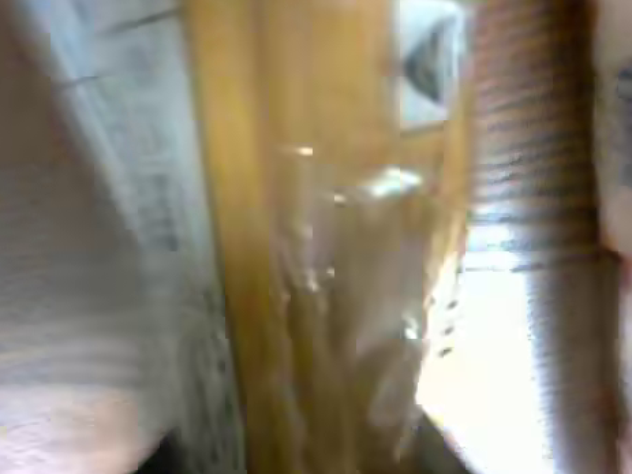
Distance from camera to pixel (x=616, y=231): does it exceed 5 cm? Yes
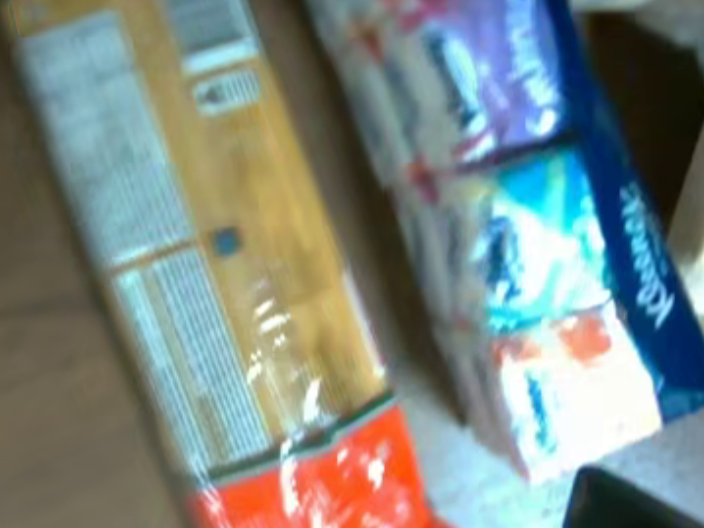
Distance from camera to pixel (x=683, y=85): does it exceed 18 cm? Yes
